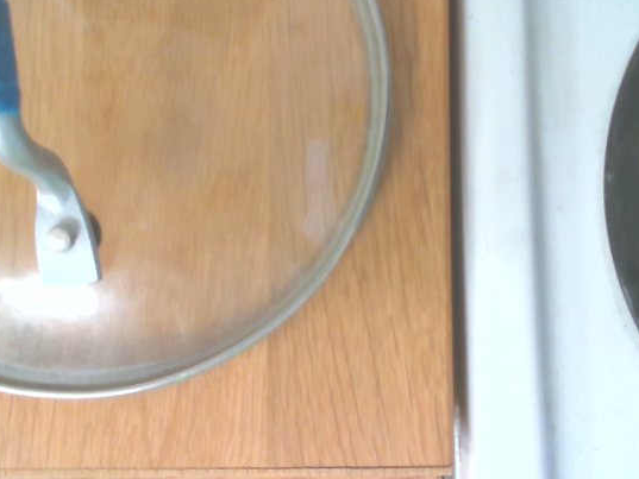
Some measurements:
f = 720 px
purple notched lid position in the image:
not visible
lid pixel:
(187, 194)
